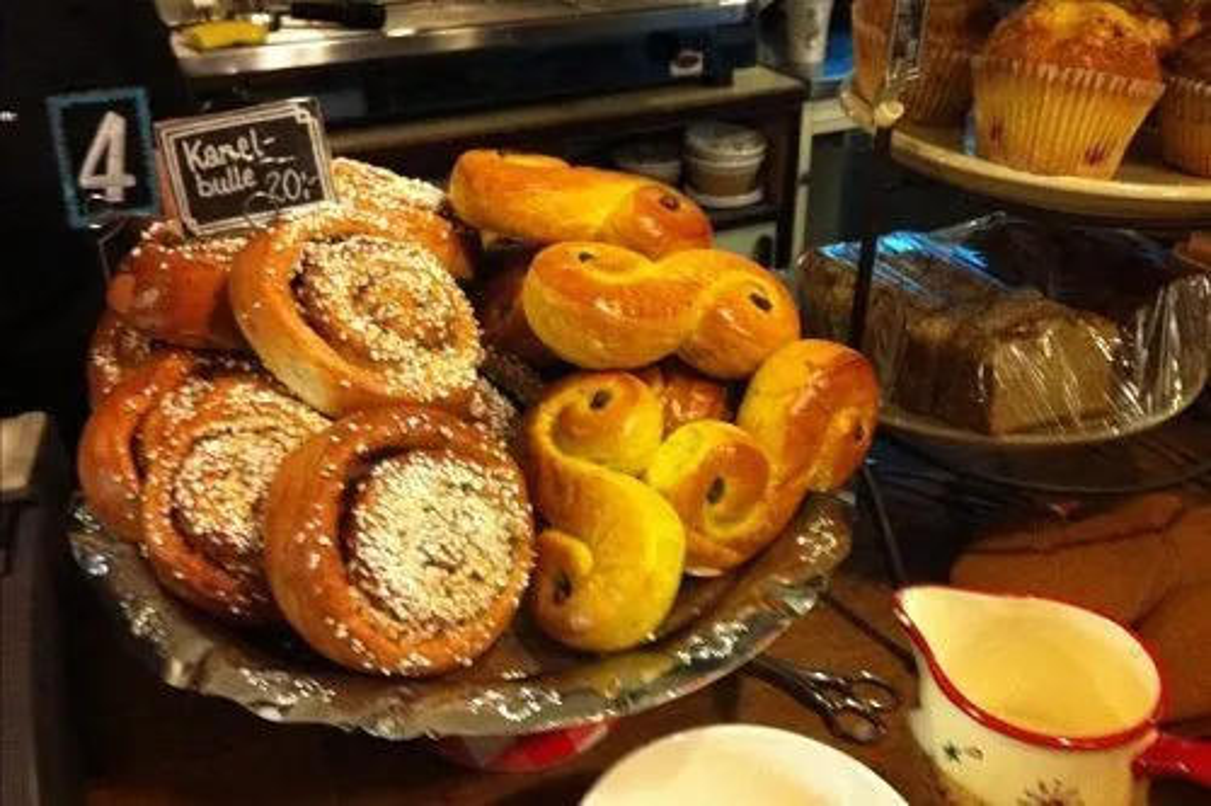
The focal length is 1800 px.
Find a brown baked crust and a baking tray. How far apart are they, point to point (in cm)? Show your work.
Brown baked crust: pixel (657, 308), depth ≈ 76.5 cm
Baking tray: pixel (483, 686), depth ≈ 69.3 cm
Difference in the image plane ≈ 16.5 cm
Depth difference = 76.5 - 69.3 = 7.2 cm
Straight-line distance = sqrt(difference in the image plane^2 + depth difference^2) = sqrt(16.5^2 + 7.2^2) = 18.0 cm
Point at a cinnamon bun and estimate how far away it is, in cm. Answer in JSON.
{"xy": [398, 540], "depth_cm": 70.6}
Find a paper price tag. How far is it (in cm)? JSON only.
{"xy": [245, 165], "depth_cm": 81.0}
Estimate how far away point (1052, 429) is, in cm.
88.4
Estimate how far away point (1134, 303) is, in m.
0.949
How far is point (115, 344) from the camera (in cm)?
82.7
